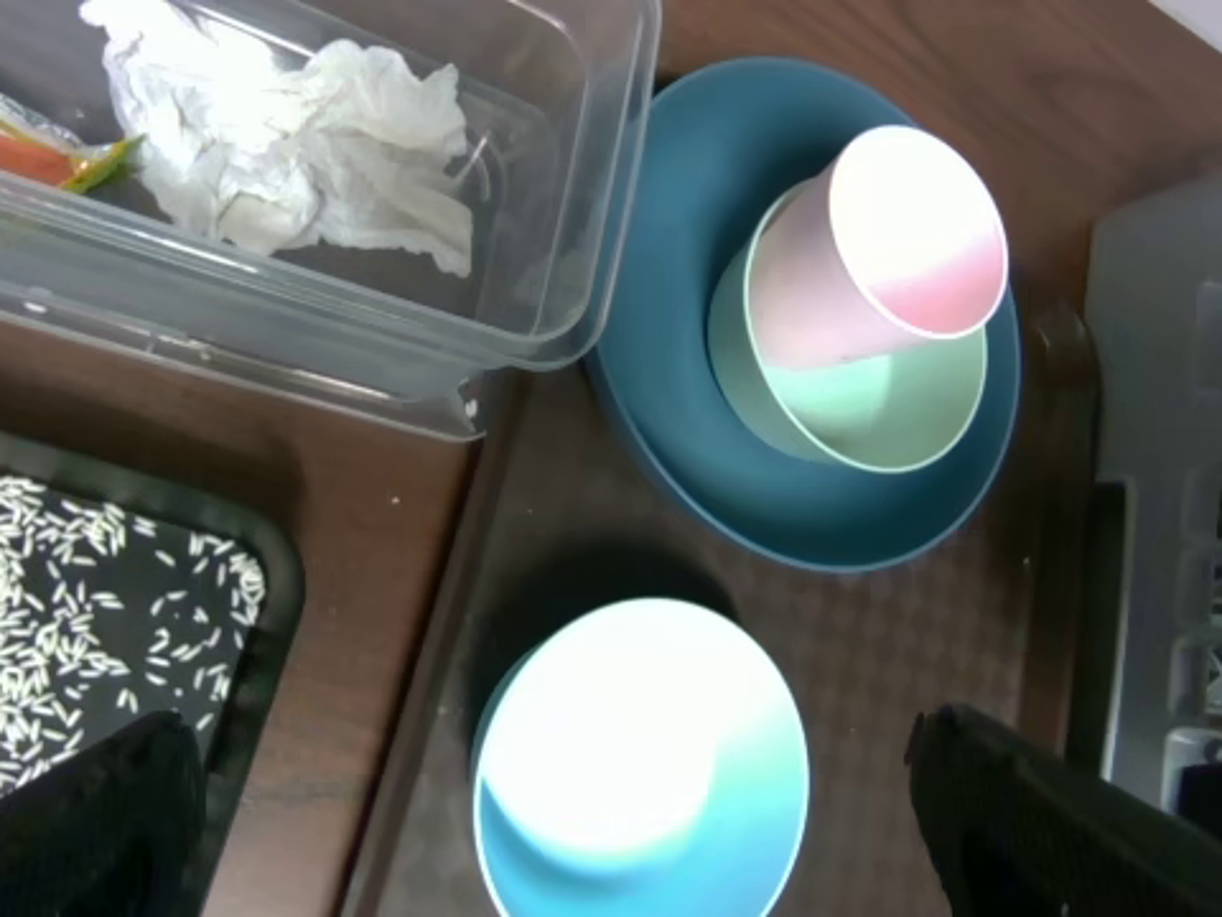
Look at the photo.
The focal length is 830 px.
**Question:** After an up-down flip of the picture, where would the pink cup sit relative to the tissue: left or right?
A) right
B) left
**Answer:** A

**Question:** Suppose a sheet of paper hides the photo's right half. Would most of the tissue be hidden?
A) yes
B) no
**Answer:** B

